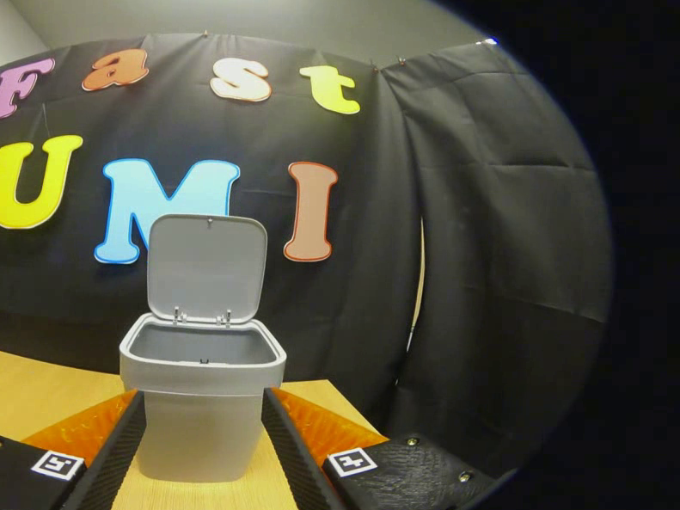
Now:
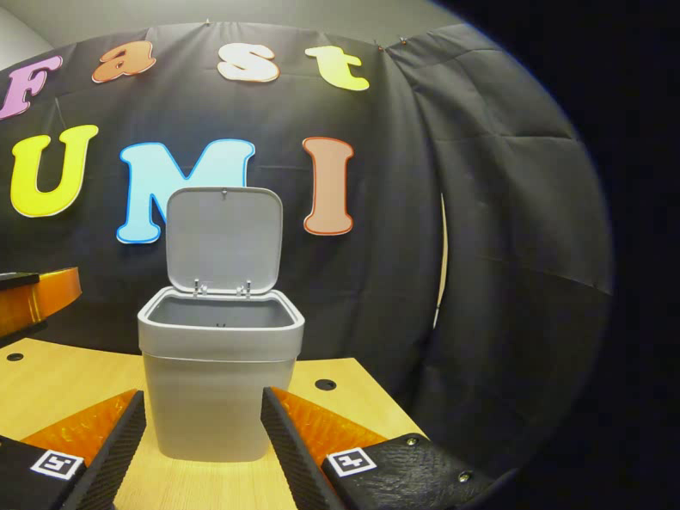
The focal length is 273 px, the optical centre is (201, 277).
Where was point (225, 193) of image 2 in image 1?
[211, 222]
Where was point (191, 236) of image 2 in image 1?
[174, 264]
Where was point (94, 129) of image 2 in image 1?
[79, 140]
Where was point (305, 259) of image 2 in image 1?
[283, 284]
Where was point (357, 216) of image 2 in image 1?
[336, 243]
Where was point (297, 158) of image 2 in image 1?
[282, 183]
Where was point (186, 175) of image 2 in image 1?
[168, 196]
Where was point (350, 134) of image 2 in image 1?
[336, 159]
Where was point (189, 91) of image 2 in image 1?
[179, 106]
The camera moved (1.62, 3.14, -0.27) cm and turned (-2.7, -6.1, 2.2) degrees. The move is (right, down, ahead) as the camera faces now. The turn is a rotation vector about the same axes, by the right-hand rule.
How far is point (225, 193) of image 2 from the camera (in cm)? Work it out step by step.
Match in image 1: (211, 222)
Lens distortion: too large to triangulate
Depth by eye ~ 41.1 cm
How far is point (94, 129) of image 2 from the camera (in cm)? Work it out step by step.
Match in image 1: (79, 140)
Lens distortion: too large to triangulate
Depth by eye ~ 61.4 cm
